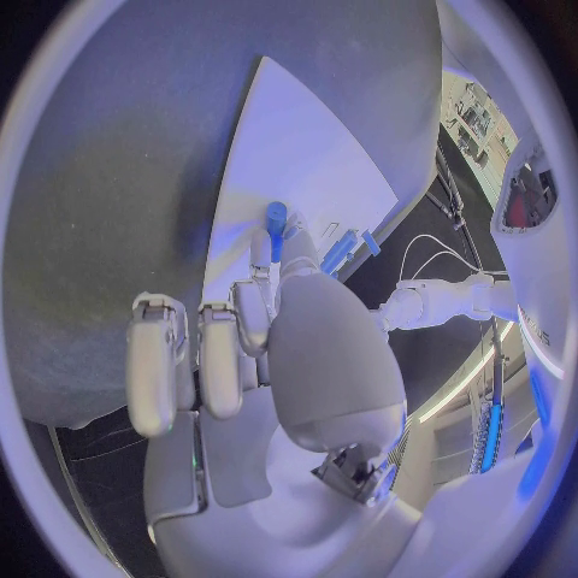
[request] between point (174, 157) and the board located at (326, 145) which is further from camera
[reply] The board located at (326, 145)
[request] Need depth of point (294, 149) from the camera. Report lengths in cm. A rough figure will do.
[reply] Approx. 8 cm
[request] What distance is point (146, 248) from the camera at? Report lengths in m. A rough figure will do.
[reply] Approx. 0.07 m
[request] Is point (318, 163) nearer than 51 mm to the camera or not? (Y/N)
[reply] N
